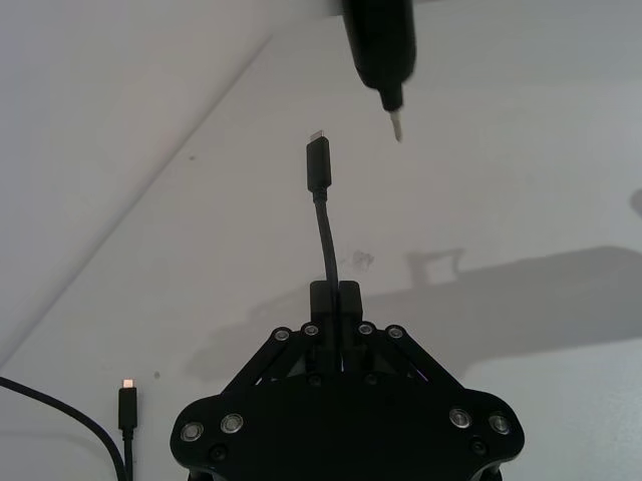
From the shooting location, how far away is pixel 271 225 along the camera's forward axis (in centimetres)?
36.8

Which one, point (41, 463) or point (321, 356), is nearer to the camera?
point (321, 356)

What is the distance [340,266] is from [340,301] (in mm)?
156

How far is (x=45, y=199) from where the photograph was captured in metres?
0.394

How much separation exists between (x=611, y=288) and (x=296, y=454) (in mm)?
243

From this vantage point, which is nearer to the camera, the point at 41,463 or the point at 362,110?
the point at 41,463

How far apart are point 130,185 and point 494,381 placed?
0.450 m

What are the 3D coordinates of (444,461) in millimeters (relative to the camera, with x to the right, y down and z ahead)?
(30, 52, 93)

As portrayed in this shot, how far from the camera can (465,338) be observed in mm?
254

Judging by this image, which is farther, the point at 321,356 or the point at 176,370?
the point at 176,370

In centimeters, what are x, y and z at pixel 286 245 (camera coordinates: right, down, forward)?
(-2.9, 0.2, 34.7)

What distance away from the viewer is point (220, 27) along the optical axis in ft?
1.873

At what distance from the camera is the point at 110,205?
18.21 inches

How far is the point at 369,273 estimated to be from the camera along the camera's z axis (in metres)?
0.304

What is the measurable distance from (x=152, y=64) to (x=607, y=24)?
524mm

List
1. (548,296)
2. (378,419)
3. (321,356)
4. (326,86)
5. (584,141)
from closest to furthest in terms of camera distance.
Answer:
(378,419) → (321,356) → (548,296) → (584,141) → (326,86)

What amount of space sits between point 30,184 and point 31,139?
4.3 centimetres

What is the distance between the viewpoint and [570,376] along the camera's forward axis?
0.736 ft

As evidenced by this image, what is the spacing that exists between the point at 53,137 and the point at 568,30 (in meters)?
0.569

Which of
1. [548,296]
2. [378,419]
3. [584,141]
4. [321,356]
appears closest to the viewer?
[378,419]

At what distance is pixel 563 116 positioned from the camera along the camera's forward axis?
35.3 centimetres

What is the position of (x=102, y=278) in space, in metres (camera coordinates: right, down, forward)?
(-0.210, 0.035, 0.379)

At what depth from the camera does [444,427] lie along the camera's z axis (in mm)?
101
